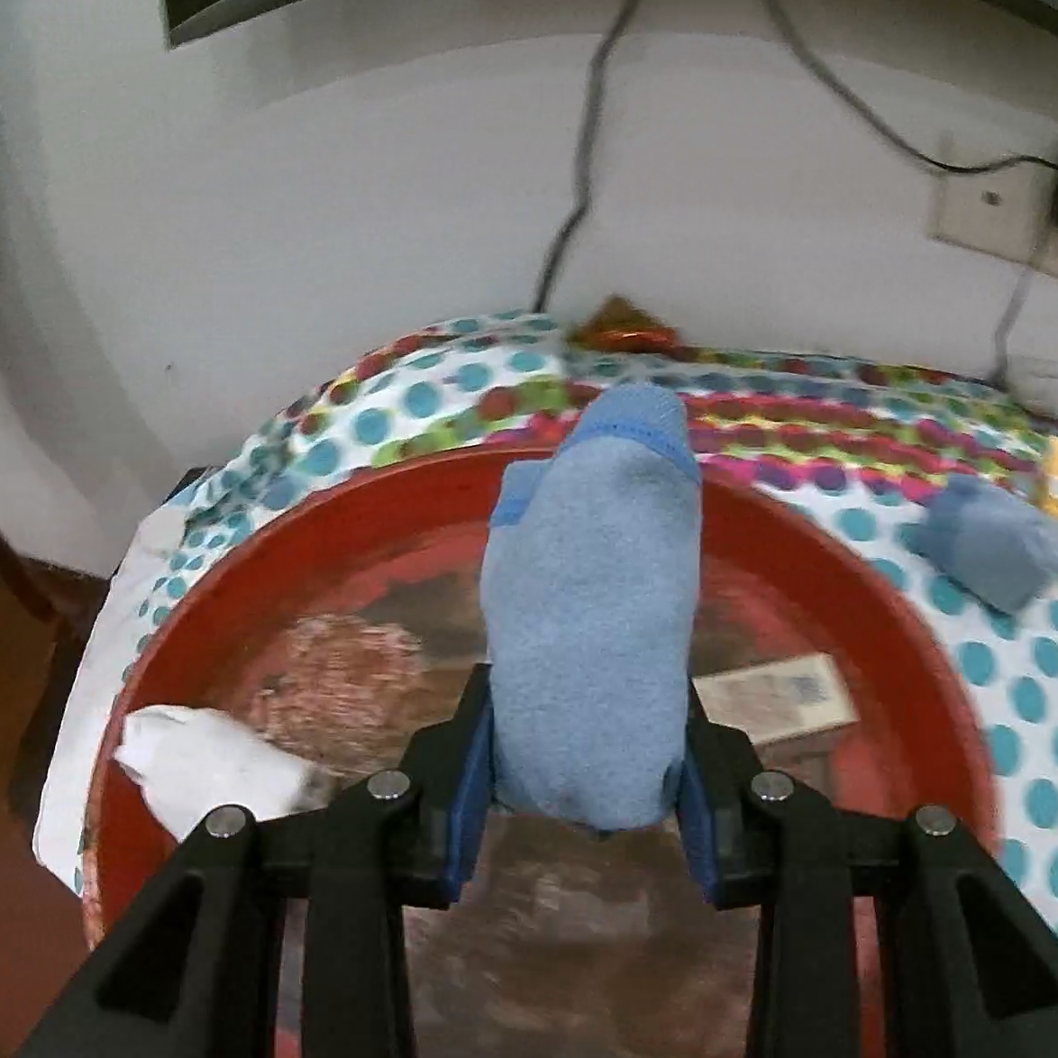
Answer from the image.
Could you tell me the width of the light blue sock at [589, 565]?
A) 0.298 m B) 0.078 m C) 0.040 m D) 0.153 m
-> C)
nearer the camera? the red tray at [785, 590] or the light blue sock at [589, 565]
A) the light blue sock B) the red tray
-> A)
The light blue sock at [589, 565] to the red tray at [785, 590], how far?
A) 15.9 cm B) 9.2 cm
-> A)
